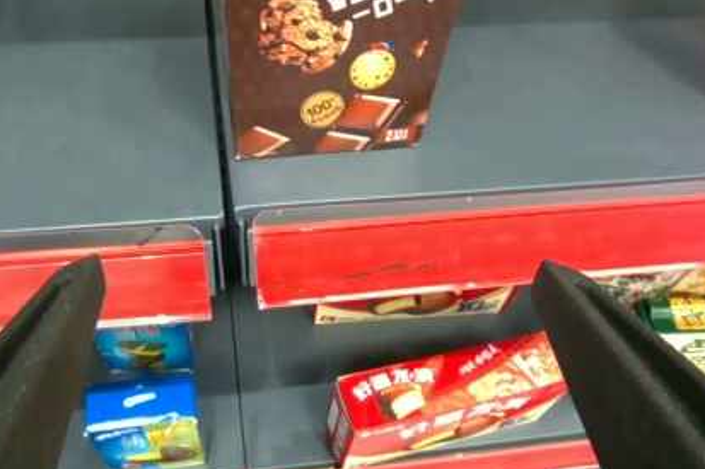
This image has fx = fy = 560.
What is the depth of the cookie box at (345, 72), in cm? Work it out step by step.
Real size ≈ 9.8 cm
Endpoints: (229, 72), (439, 72)
Size in pixels = 439 − 229 = 210 px
Distance = focal length × real size ÷ size in pixels = 560 × 9.8 ÷ 210 = 26.1 cm
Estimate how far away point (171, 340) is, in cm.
61.5
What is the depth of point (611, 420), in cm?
9.6
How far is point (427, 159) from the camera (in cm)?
29.0
